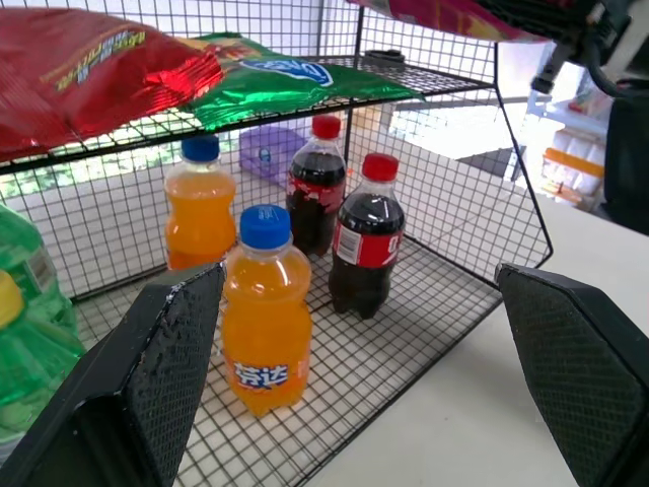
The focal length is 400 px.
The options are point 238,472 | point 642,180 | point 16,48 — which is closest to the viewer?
point 16,48

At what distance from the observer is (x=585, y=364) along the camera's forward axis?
0.226 ft

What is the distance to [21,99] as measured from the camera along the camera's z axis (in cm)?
14.6

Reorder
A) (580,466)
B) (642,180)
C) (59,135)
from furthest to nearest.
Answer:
(642,180) > (59,135) > (580,466)

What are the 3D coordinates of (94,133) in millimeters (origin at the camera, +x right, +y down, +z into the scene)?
(-78, -38, 136)

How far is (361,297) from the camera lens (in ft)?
1.187

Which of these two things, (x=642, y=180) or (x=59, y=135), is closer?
(x=59, y=135)

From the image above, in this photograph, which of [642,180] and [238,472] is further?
[642,180]

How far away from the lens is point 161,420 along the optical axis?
0.213 ft

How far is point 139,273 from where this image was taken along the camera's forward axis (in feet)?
1.301

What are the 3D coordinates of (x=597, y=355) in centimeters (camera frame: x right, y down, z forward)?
(4.6, 1.9, 6.6)

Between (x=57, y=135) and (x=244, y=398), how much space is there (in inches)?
8.17

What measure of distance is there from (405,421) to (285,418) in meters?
0.090

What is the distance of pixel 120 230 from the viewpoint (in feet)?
1.467

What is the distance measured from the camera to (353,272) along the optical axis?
34.7cm

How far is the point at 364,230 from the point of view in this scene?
12.87 inches

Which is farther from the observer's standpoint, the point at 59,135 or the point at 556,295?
the point at 59,135

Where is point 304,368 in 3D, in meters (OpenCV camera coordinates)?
(-0.013, 0.085, 0.274)

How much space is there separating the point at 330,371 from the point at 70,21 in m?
0.283

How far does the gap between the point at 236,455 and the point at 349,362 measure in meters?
0.116

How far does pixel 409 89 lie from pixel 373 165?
9.0 centimetres

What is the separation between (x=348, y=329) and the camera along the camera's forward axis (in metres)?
0.372
